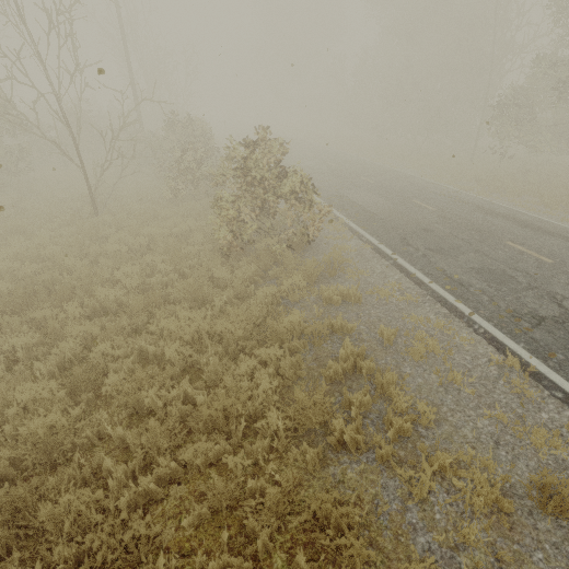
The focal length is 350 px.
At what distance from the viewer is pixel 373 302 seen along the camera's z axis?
767 centimetres

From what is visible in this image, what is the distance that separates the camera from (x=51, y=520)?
381cm

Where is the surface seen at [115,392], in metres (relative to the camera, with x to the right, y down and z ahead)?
(-2.47, 1.57, 5.50)

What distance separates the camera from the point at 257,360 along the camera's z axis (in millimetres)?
6084

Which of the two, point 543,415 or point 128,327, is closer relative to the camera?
point 543,415

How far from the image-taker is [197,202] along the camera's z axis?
14.2 meters

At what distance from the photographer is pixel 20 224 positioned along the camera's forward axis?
11.5 m

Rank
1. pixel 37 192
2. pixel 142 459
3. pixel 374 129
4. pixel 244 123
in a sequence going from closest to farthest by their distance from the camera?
pixel 142 459, pixel 37 192, pixel 374 129, pixel 244 123

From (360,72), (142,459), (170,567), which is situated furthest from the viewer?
(360,72)

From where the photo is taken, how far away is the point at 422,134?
91.6 ft

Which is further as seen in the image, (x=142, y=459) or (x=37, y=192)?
(x=37, y=192)

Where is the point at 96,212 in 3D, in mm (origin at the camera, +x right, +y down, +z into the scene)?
(-6422, -2526, 12508)

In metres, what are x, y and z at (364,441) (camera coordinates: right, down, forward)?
(1.08, 2.06, 4.68)

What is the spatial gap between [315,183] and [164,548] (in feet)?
52.0

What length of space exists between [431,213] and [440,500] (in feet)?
34.6

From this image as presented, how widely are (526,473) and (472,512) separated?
968 millimetres

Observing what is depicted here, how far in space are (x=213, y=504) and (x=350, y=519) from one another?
1508 mm

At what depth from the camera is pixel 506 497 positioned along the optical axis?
3.94 metres

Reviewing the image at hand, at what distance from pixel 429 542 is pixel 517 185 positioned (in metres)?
17.6

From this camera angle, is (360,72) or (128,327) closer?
(128,327)

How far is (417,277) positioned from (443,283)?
25.2 inches
